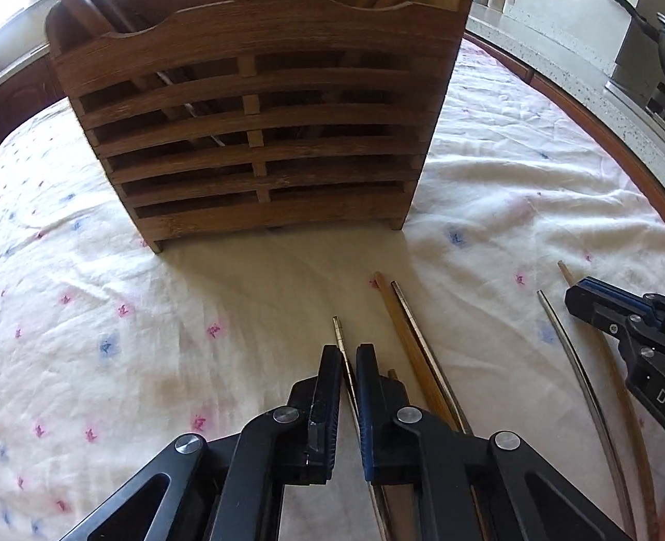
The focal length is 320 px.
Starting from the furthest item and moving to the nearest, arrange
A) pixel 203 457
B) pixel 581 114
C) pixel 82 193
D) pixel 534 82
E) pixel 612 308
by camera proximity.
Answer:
pixel 534 82
pixel 581 114
pixel 82 193
pixel 612 308
pixel 203 457

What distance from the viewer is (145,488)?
0.05m

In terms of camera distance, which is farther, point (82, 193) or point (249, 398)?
point (82, 193)

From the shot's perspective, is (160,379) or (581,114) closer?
(160,379)

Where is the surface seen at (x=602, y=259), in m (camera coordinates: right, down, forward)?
(0.195, -0.009, 0.170)

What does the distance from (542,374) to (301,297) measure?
12.5cm

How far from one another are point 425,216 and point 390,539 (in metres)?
0.16

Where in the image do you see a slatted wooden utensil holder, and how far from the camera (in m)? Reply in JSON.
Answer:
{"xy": [256, 130], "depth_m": 0.110}

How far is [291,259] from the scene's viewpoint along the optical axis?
0.16 m

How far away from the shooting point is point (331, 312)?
142mm

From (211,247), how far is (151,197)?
43 millimetres

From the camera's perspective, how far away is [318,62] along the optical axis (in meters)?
0.09

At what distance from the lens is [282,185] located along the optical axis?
0.14 m

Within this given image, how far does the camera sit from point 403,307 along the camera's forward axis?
144 mm

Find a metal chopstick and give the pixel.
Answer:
[340,342]

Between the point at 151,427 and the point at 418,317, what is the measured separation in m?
0.13

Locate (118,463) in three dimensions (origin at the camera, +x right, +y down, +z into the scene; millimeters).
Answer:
(-92, 81, 95)

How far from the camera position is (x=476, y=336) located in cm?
13.8

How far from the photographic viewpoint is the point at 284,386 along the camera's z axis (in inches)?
4.81
